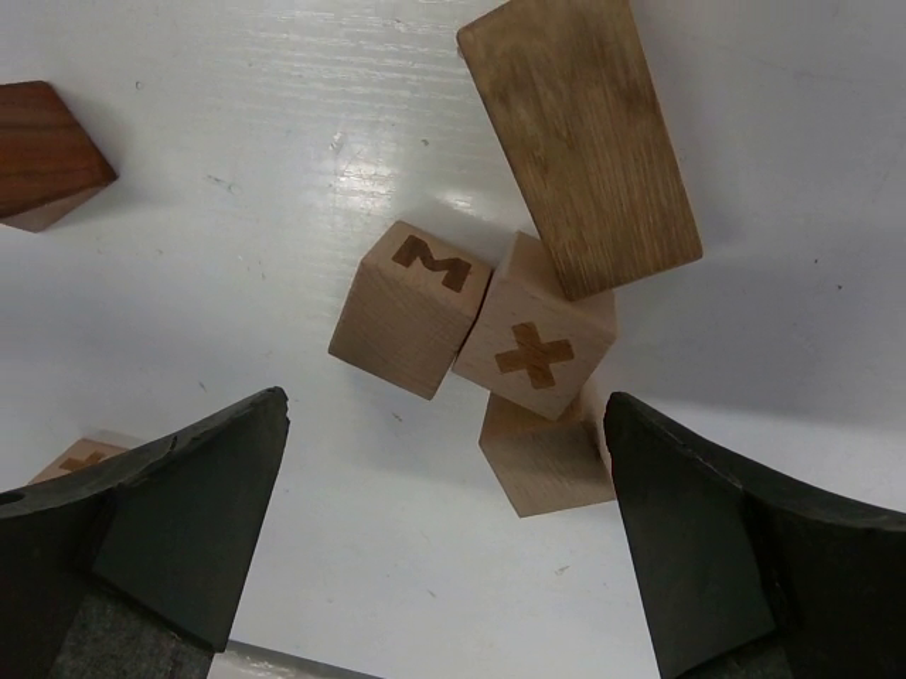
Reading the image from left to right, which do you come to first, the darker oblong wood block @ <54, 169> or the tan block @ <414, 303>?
The darker oblong wood block.
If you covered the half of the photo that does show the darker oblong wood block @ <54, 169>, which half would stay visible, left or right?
Right.
